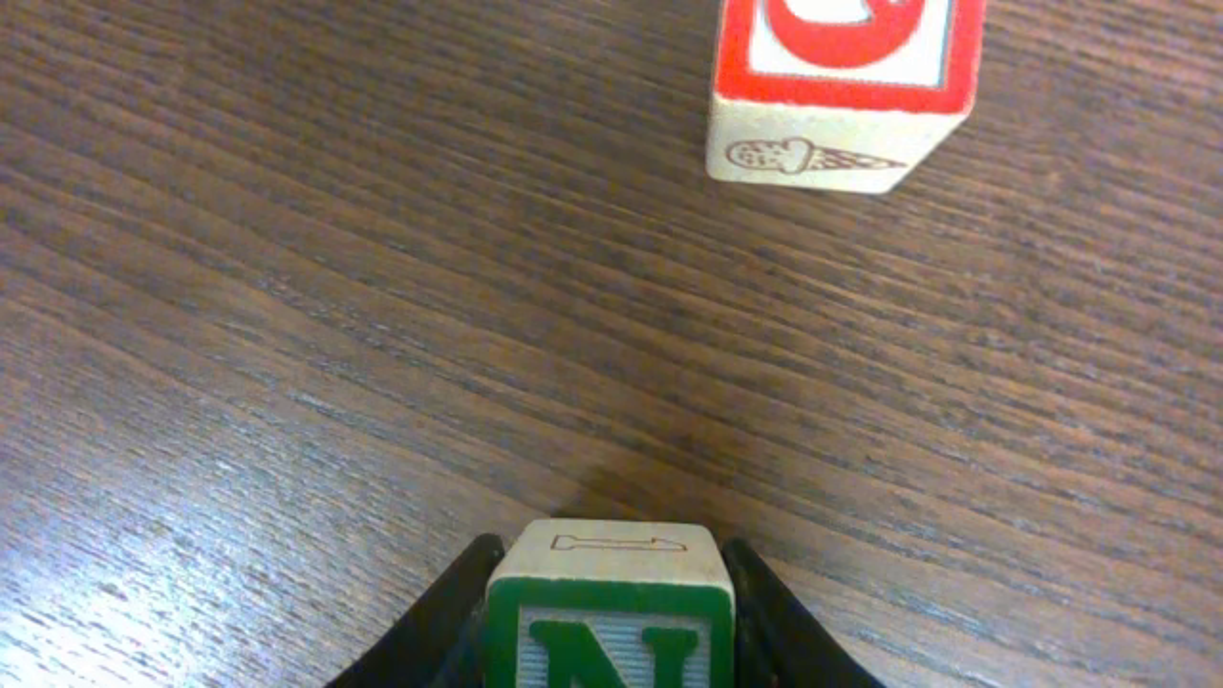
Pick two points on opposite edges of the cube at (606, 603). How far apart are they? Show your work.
True span ~ 2.9 cm
Endpoints: (488, 603), (732, 603)
Span in the image = 732 - 488 = 244 px
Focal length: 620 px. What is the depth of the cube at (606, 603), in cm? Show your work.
Distance = focal length * true span / span in the image = 620 * 2.9 / 244 = 7.4 cm
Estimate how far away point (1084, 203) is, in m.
0.098
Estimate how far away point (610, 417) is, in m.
0.105
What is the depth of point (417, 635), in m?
0.064
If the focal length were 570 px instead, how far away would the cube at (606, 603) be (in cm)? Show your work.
Distance = focal length * true span / span in the image = 570 * 2.9 / 244 = 6.8 cm
